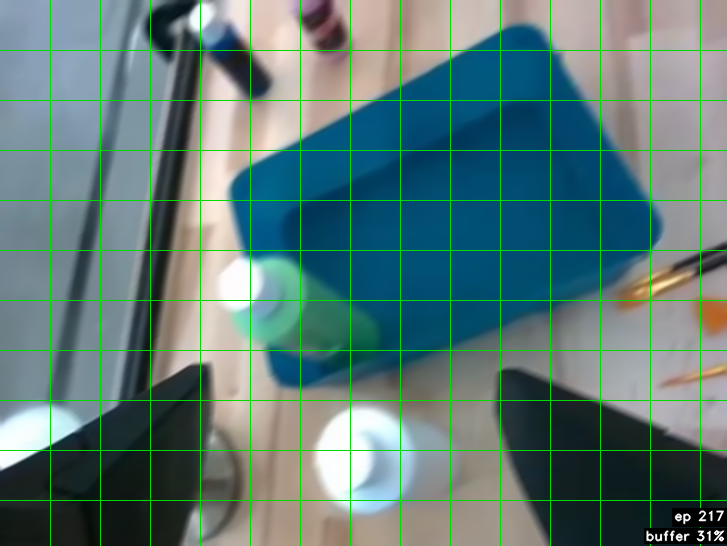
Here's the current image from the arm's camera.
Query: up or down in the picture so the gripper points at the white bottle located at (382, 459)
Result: down
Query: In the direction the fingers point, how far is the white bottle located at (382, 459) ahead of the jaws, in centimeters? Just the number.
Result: 10
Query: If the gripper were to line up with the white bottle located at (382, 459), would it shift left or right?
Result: right
